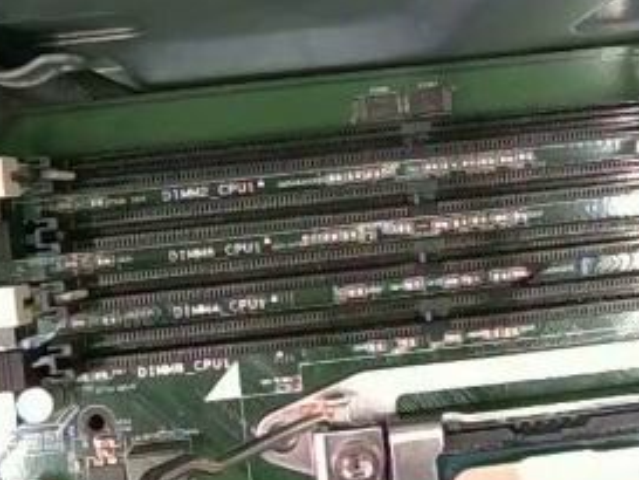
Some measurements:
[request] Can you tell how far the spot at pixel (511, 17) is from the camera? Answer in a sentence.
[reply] The camera is 143 mm from the spot at pixel (511, 17).
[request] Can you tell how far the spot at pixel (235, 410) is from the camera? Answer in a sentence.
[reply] It's roughly 166 mm from the lens.
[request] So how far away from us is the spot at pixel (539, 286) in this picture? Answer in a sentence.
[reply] Its depth is about 165 mm.
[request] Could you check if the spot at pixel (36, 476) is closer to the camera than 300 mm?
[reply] yes
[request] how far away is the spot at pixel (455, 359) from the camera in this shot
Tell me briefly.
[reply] Approximately 165 mm.
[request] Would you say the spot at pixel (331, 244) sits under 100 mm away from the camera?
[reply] no
